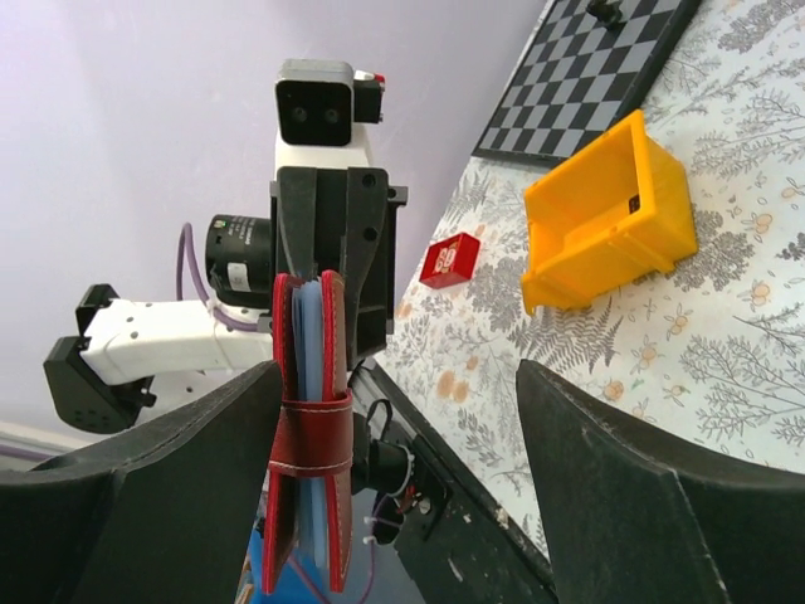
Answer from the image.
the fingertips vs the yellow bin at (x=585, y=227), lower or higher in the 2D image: Lower
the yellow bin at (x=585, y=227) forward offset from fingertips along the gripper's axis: 33.4 cm
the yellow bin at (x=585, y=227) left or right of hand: Right
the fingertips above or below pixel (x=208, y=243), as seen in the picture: Below
